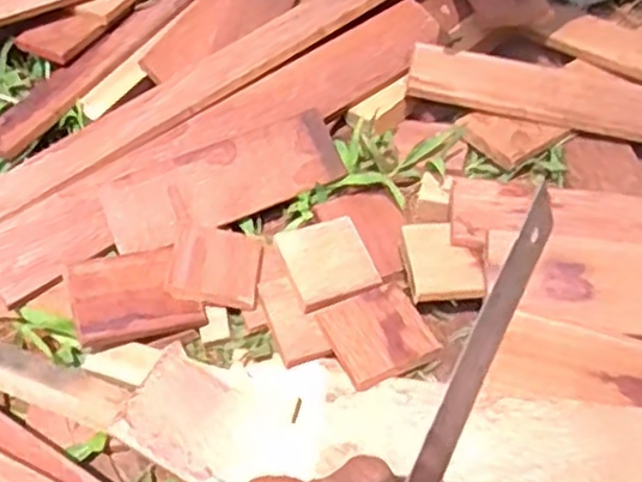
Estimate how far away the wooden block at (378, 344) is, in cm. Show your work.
Opposite edges: (334, 355), (419, 313)
True size ≈ 6.5 cm
Size in pixels = √((419 − 334)² + (355 − 313)²) = 95 px
Focal length ≈ 780 px
Distance from the camera = focal length × true size / size in pixels = 780 × 6.5 / 95 = 53.4 cm
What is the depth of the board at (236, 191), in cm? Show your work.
Opposite edges: (107, 223), (333, 144)
True size ≈ 19.3 cm
Size in pixels = √((333 − 107)² + (223 − 144)²) = 239 px
Distance from the camera = focal length × true size / size in pixels = 780 × 19.3 / 239 = 63.0 cm
